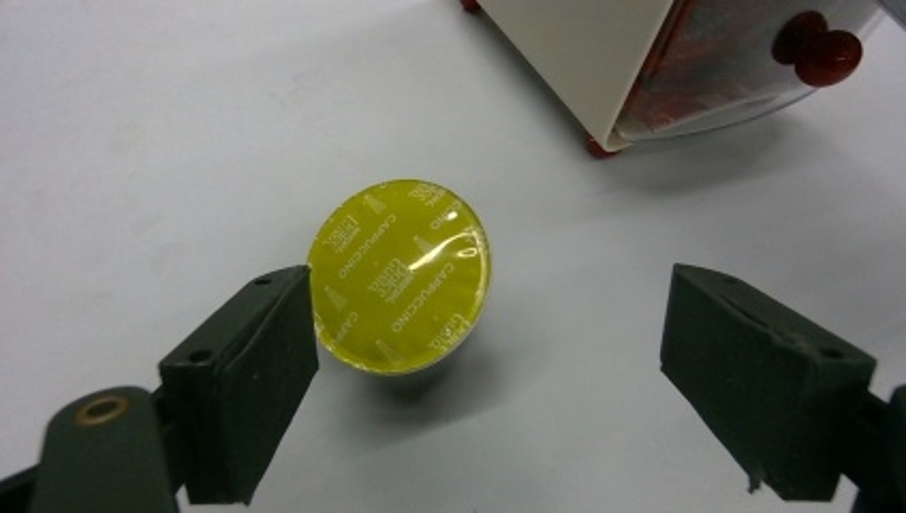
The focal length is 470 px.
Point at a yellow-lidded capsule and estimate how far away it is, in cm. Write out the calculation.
Location: (400, 276)
Edges: (399, 180), (399, 375)
Size in pixels = 375 − 180 = 195 px
True size ≈ 5.3 cm
Depth = focal length × true size ÷ size in pixels = 470 × 5.3 ÷ 195 = 12.8 cm
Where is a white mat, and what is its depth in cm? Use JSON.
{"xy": [139, 129], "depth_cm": 19.1}
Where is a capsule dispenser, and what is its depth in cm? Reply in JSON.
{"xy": [599, 54], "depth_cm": 16.1}
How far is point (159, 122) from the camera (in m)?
0.194
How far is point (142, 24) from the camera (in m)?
0.229
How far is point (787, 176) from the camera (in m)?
0.204
